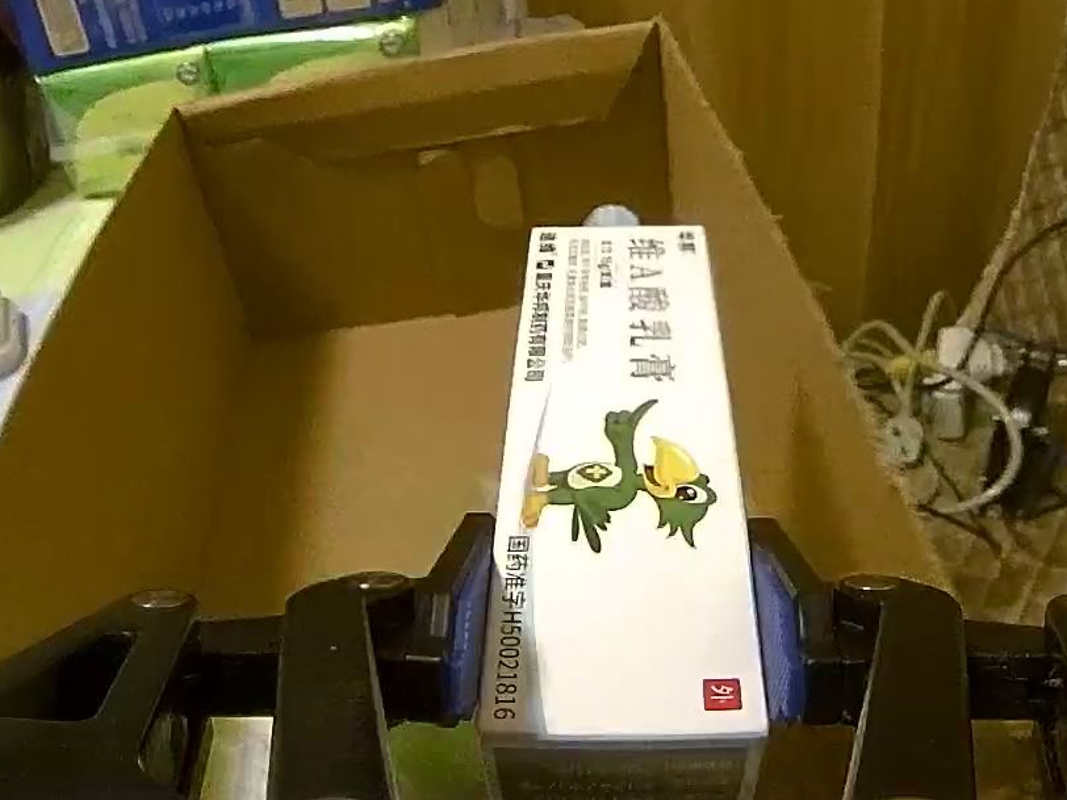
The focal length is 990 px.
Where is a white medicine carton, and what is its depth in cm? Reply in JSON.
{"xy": [624, 690], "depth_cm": 10.9}
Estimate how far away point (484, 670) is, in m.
0.111
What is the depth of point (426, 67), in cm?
37.8
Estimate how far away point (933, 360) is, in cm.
80.1
